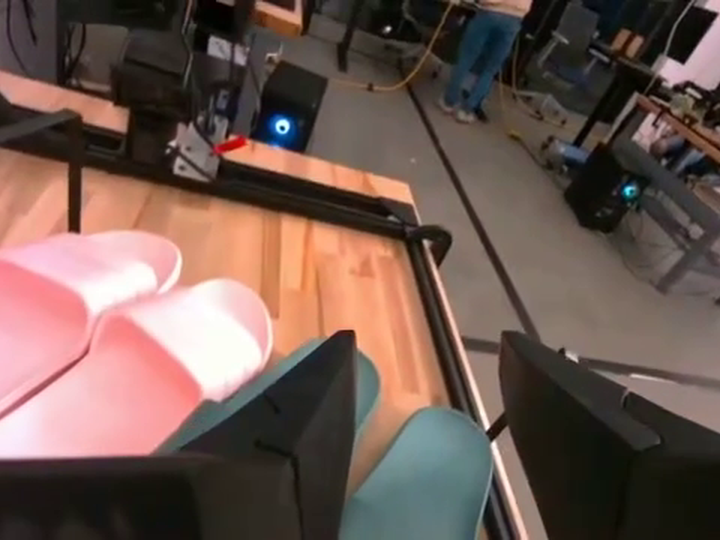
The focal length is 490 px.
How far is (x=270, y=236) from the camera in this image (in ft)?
2.057

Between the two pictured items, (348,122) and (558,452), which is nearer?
(558,452)

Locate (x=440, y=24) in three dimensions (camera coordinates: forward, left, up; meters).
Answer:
(3.845, -0.641, 1.956)

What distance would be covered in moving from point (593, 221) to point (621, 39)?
1484 millimetres

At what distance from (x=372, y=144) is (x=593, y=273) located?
1.522 metres

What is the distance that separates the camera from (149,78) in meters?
0.540

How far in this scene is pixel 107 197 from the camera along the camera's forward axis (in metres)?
0.581

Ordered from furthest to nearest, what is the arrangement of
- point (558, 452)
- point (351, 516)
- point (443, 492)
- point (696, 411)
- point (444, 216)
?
point (444, 216) > point (696, 411) > point (443, 492) > point (351, 516) > point (558, 452)

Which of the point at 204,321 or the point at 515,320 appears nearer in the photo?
the point at 204,321

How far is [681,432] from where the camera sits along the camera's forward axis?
0.205 ft

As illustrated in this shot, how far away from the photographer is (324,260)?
629 millimetres

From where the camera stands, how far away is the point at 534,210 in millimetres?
3120

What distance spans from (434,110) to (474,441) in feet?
12.756

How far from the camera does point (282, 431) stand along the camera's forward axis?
6.3 cm

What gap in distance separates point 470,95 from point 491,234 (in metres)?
1.807

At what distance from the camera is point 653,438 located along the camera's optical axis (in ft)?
0.199

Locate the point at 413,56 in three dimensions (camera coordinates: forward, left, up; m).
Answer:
(4.458, -0.492, 1.965)

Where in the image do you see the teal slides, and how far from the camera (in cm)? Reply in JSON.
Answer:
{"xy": [411, 465], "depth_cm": 35.6}
